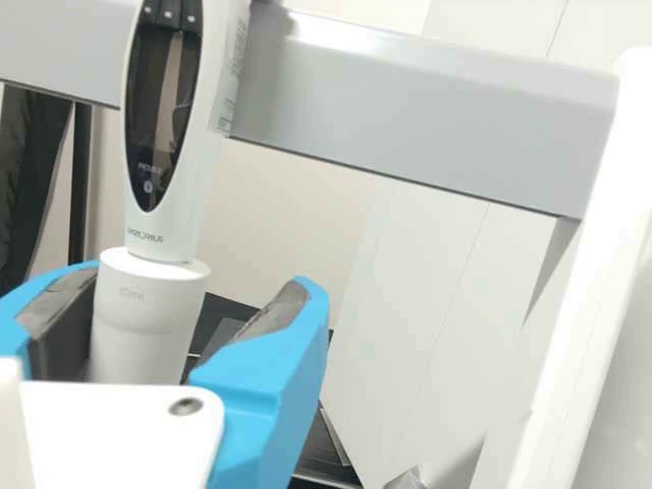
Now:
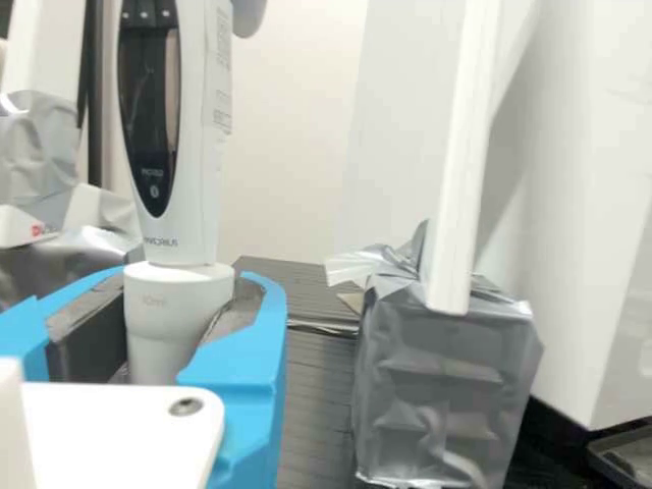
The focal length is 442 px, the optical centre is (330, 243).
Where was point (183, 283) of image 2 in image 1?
moved
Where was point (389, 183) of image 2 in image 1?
[397, 361]
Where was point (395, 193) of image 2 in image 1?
[402, 380]
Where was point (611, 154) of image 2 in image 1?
out of view
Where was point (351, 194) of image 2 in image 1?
[353, 328]
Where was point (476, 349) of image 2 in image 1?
out of view
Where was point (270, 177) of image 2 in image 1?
[277, 196]
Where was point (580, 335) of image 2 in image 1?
out of view
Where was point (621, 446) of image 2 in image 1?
out of view
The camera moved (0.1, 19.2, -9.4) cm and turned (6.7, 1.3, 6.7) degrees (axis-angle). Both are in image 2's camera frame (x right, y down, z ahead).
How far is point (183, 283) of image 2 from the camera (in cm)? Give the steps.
In image 1: it moved, so can't triangulate
Depth ≈ 10.5 cm
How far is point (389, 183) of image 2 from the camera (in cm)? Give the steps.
In image 1: (397, 361)
Lens distortion: small
Corrected for the turn = (397, 361) rotated by (-6.7, -1.3, -6.7) degrees = (406, 409)
Disparity in y = 409 − 183 = 226 px
Pixels from centre = 409 − 243 = 166 px
Depth = (focal length × move down − pixels from centre × move ahead) / disparity = (442 × 19.2 − 166 × (-9.4)) / 226 = (8486.4 − (-1560.4)) / 226 = 10046.8 / 226 = 44.5 cm
